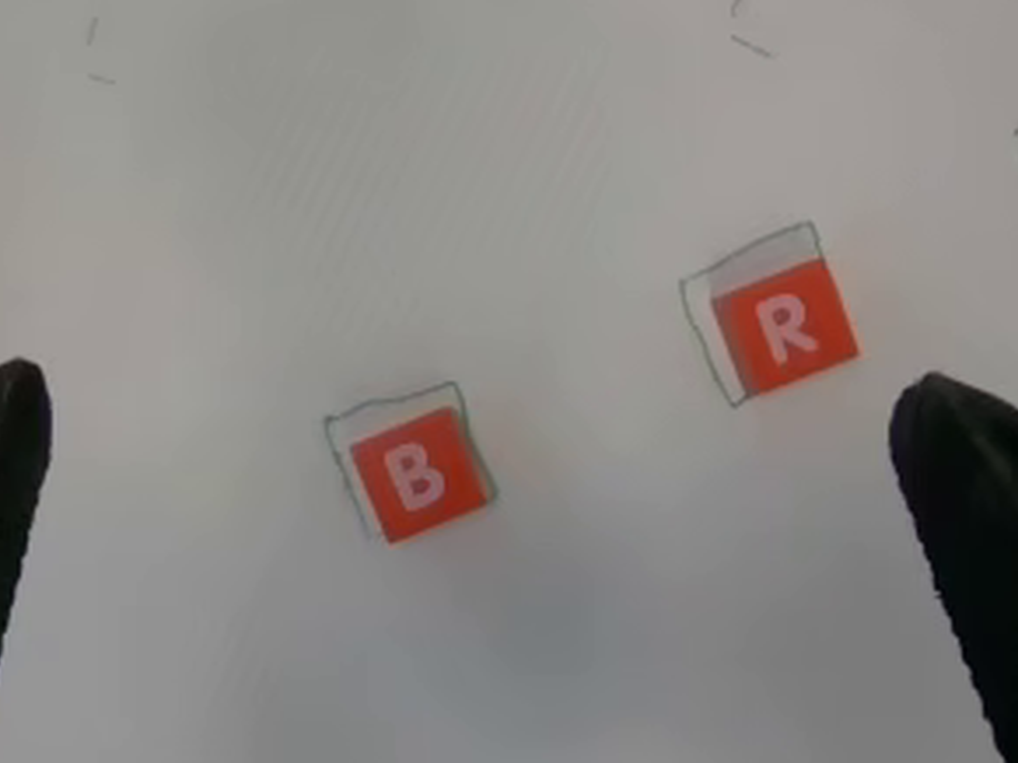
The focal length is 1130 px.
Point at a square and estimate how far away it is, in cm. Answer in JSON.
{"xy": [764, 306], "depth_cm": 30.9}
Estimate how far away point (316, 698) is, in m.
0.33
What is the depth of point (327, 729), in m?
0.33
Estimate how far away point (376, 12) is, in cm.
32.0
